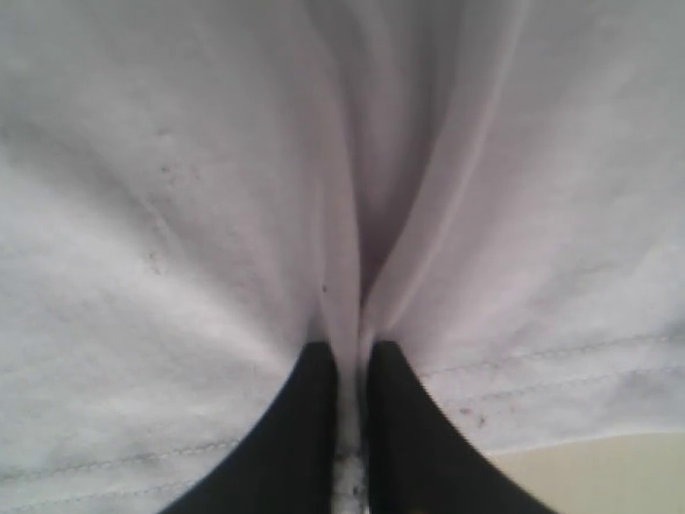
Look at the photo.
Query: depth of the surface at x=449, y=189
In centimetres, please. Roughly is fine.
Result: about 11 cm
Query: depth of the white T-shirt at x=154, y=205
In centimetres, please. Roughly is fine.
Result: about 12 cm
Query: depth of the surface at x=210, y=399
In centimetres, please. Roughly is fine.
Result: about 13 cm
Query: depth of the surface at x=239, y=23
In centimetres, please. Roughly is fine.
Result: about 11 cm
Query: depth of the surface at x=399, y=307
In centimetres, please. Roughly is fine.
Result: about 12 cm
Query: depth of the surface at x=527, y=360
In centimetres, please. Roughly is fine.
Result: about 13 cm
